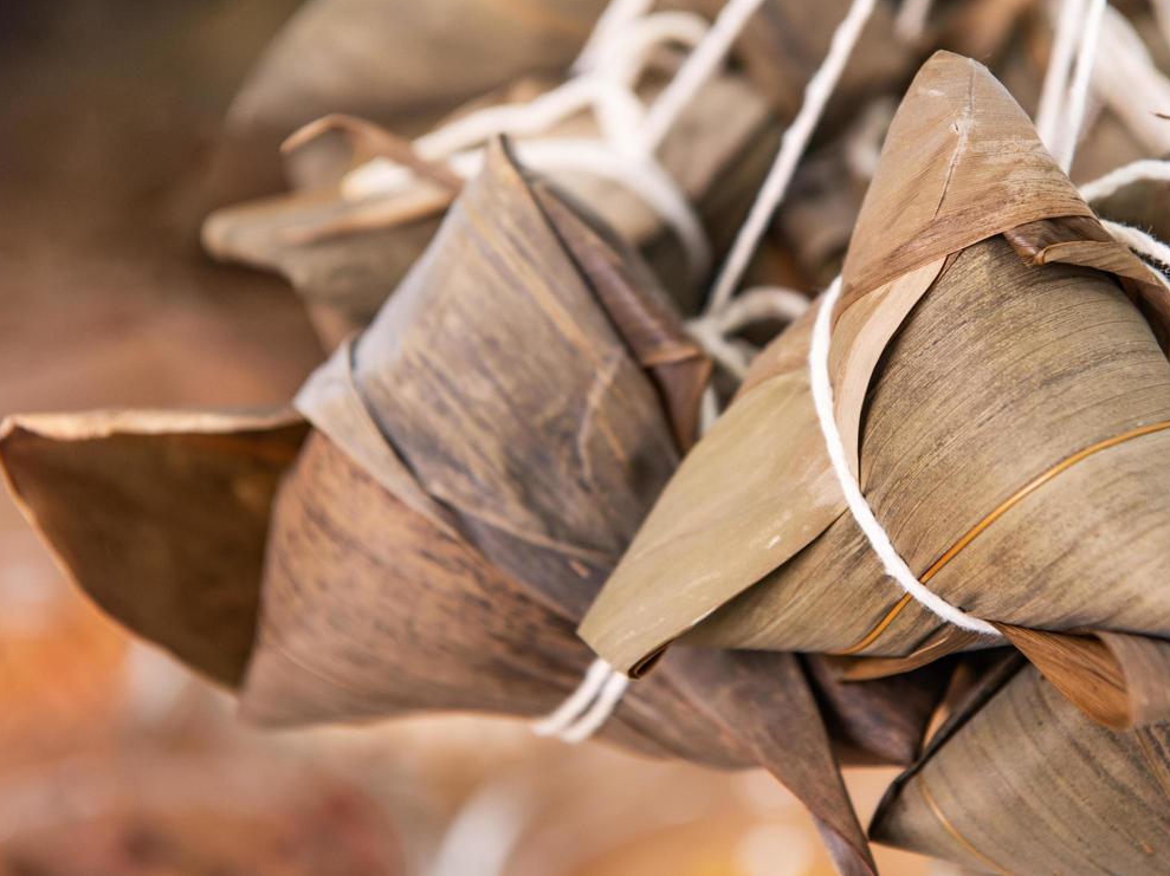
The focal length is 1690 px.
[request] The brown leaf wrapper at (960, 447) is how far from the camera?
[reply] 18.1 centimeters
